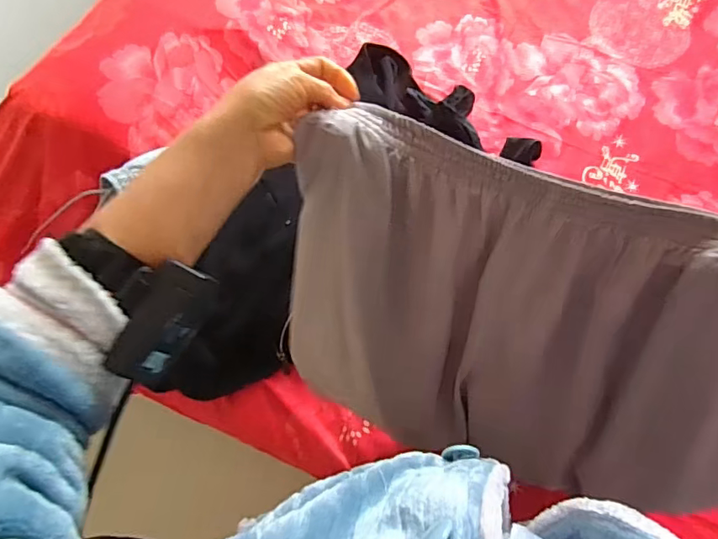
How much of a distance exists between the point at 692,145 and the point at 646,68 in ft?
0.747

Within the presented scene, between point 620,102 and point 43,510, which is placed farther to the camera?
point 620,102

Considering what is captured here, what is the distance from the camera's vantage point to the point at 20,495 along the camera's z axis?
0.255 m

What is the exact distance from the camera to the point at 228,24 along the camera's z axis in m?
1.145

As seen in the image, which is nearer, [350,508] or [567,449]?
[350,508]

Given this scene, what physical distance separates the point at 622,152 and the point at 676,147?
107 mm

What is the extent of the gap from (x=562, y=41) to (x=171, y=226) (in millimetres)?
1144

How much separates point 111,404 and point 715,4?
1465 millimetres

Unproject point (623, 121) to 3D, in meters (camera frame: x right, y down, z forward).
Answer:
(0.570, -0.319, 1.070)

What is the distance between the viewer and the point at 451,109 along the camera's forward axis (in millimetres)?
1061

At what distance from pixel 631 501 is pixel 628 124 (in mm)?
841

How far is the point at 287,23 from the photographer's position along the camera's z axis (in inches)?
48.87

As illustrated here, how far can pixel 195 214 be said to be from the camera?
13.98 inches

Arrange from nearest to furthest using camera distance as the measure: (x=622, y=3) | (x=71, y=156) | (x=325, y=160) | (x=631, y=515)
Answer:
(x=631, y=515), (x=325, y=160), (x=71, y=156), (x=622, y=3)

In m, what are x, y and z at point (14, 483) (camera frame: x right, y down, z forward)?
(-0.151, 0.093, 0.259)

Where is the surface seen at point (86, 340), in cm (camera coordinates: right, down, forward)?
(-15.0, 3.8, 31.6)

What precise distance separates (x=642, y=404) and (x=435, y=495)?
26.3cm

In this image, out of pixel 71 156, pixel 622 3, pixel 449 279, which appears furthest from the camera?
pixel 622 3

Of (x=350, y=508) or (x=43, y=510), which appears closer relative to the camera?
(x=43, y=510)

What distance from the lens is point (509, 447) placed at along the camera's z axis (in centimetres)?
53.5

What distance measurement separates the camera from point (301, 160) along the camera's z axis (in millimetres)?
418

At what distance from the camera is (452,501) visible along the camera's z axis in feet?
0.825

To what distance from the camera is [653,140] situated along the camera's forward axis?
3.400 ft
